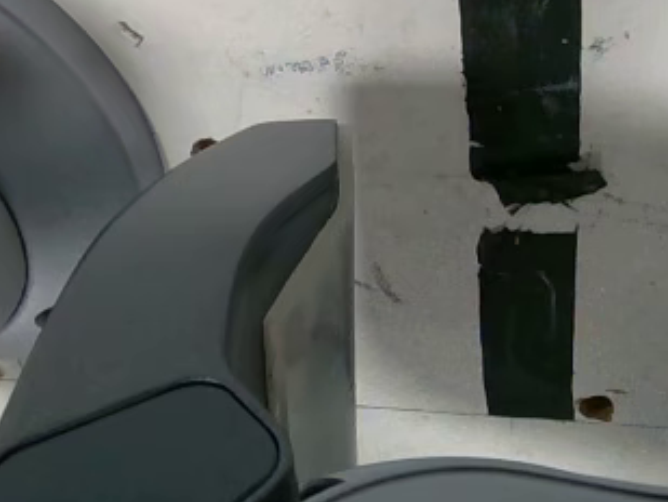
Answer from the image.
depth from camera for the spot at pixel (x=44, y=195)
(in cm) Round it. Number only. 17
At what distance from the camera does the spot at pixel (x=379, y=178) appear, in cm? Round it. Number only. 16
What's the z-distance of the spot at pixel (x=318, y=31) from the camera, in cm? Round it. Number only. 15
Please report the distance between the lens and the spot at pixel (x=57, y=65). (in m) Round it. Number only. 0.15
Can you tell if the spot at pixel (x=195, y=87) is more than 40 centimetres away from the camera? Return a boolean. False
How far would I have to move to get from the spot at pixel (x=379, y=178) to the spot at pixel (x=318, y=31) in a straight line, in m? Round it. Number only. 0.03
